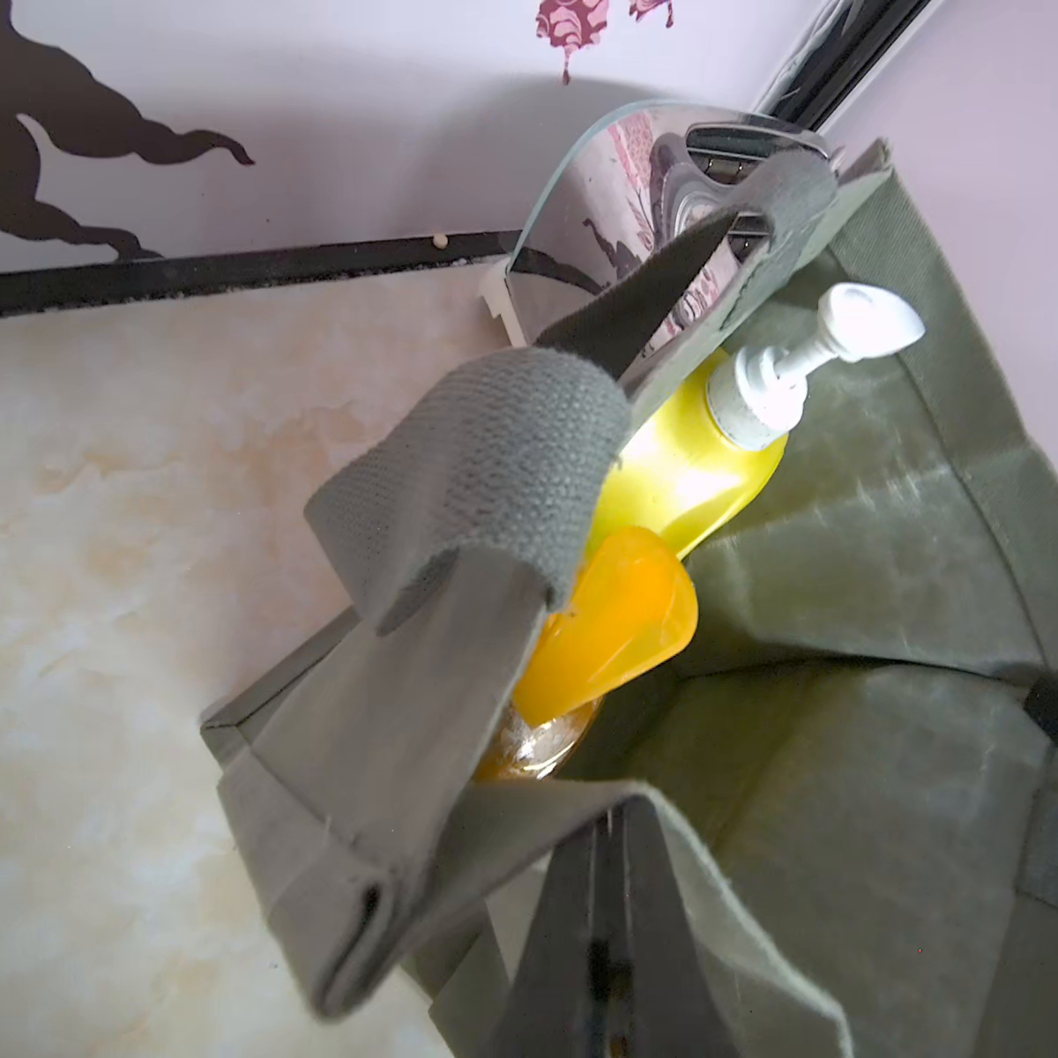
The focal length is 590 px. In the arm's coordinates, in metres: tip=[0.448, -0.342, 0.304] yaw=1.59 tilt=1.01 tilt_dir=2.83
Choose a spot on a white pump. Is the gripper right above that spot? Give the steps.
White pump: at (866, 321)
Spot straight below the gripper: (356, 827)
Error right in the image ≈ 0.091 m
Error up in the image ≈ 0.135 m
Image right, in the arm's axes = (cos(yaw), sin(yaw)) = (cos(1.59), sin(1.59)) = (-0.019, 1.000)
Image up, in the arm's axes = (-sin(yaw), cos(yaw)) = (-1.000, -0.019)
Move = error right × image right + error up × image up = 0.091 × (-0.019, 1.000) + 0.135 × (-1.000, -0.019) = (-0.137, 0.088) m
New position = tip + move = (0.448, -0.342) + (-0.137, 0.088) = (0.311, -0.254) m
Length of the move = √((-0.137)² + 0.088²) = 0.163 m
Lined up (within 0.02 m)? 0.163 ≥ 0.02, so no
